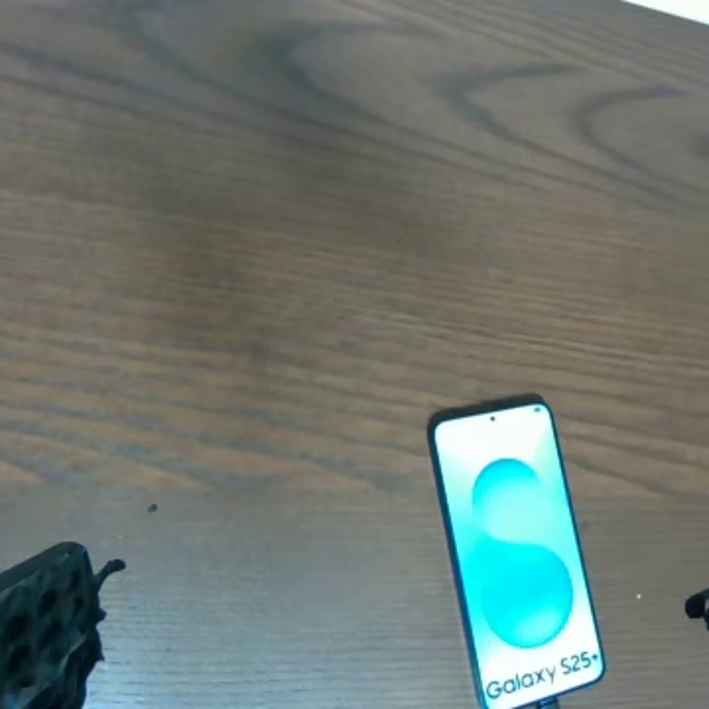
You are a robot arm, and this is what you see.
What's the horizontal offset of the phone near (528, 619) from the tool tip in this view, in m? Right: 0.069 m.
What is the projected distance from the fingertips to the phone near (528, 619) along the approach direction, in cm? 17.5 cm.
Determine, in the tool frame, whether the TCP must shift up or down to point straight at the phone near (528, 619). Down.
